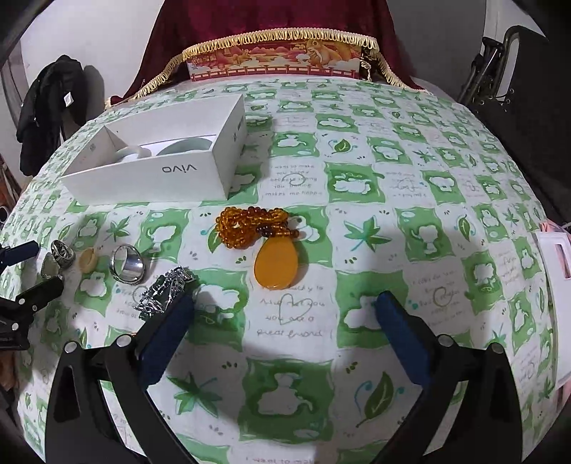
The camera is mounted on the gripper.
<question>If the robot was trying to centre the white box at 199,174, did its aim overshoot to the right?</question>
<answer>yes</answer>
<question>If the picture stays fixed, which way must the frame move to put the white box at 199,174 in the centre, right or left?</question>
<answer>left</answer>
